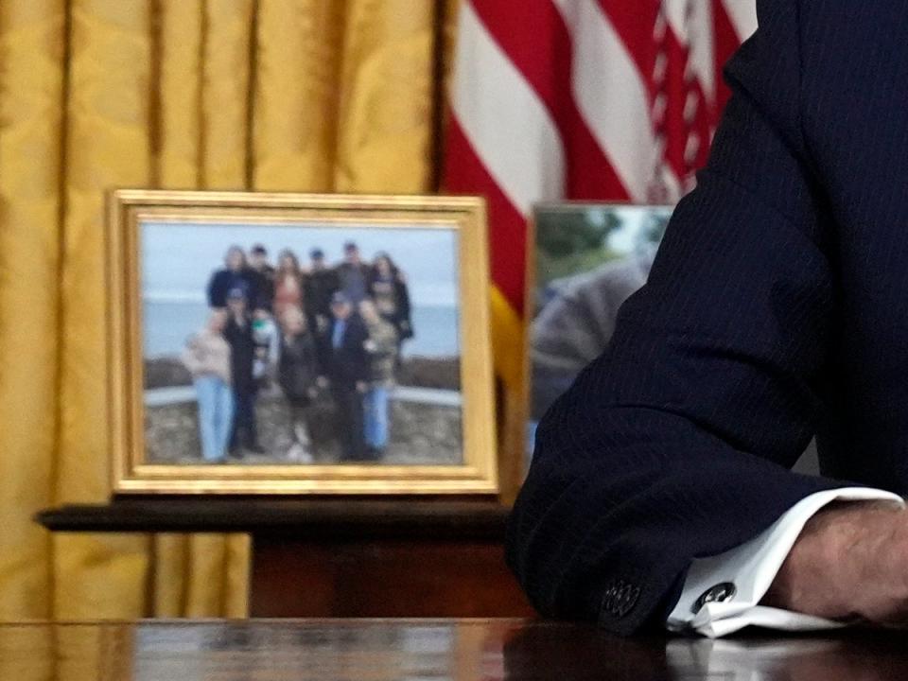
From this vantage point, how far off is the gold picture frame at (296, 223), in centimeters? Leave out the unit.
200.0
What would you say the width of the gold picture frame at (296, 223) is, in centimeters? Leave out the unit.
31.5
